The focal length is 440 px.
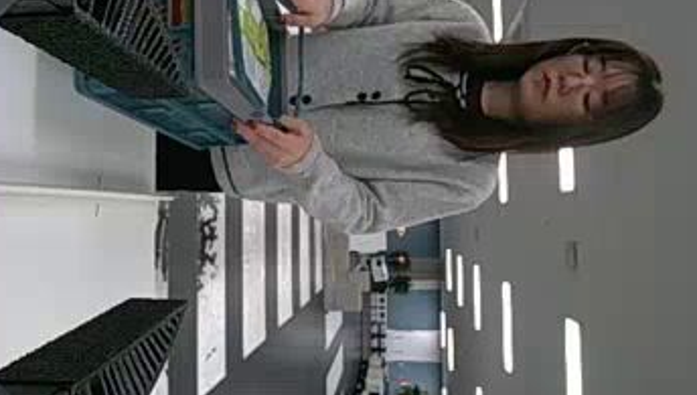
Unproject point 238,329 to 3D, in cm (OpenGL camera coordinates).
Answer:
(-78.6, -93.8, -310.1)

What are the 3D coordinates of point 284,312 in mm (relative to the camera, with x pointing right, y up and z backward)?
(-643, -1163, -4403)

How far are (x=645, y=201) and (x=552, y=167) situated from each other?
5.657 ft

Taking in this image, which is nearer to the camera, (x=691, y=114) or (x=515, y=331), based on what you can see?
(x=691, y=114)

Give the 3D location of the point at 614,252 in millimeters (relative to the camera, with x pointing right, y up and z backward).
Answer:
(1917, -395, -3185)

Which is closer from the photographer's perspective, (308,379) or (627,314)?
(627,314)

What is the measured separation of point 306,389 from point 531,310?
9.397 ft

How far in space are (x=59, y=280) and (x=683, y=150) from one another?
2.908 metres

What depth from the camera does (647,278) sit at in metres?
2.783

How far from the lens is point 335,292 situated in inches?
268.79

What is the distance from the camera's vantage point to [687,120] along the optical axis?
93.44 inches

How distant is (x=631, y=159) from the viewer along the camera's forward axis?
294.2 cm

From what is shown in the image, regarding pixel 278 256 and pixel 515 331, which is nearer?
pixel 278 256

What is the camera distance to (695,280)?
233.1cm

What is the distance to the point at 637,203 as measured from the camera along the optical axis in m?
2.875

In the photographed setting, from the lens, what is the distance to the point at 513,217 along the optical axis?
19.461 feet

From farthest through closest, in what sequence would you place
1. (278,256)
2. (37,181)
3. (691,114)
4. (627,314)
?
(278,256)
(627,314)
(691,114)
(37,181)

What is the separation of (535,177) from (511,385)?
3.073 m

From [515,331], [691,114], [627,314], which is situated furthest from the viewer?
[515,331]

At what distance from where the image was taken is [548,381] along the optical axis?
463.8 cm

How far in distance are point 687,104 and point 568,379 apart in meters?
2.711

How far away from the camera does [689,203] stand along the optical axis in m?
2.370

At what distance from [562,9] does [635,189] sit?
208.8 cm
